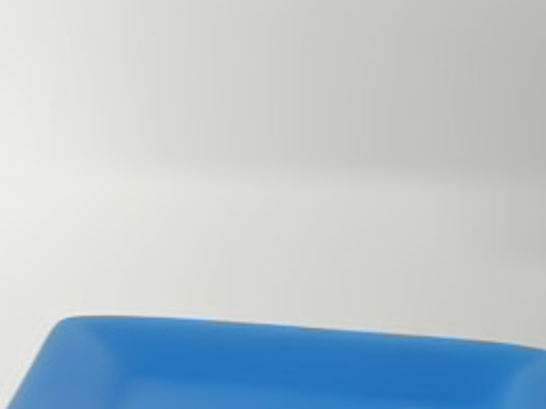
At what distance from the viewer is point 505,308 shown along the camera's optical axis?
265 millimetres

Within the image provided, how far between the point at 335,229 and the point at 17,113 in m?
0.082

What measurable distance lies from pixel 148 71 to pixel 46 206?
0.139ft

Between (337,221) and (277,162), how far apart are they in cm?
2.1

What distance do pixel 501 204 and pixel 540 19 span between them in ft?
0.146

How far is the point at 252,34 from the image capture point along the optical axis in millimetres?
254

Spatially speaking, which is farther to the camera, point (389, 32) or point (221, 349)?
point (389, 32)

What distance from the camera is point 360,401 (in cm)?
10.2

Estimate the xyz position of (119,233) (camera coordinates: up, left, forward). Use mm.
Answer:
(-7, 38, 265)

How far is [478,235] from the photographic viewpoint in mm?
261

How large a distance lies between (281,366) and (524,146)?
166 mm

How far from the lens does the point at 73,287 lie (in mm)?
269

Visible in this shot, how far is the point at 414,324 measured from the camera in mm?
267

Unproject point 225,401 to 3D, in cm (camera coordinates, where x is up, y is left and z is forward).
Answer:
(-1.9, 0.5, 10.0)

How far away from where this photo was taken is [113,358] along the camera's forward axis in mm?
104

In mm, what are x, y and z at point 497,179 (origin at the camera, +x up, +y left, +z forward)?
(6, -55, 258)

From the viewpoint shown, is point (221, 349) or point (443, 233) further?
point (443, 233)

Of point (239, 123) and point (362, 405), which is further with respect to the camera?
point (239, 123)

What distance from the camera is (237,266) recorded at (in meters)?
0.266

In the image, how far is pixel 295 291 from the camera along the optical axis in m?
0.266

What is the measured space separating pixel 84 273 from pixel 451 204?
0.308ft
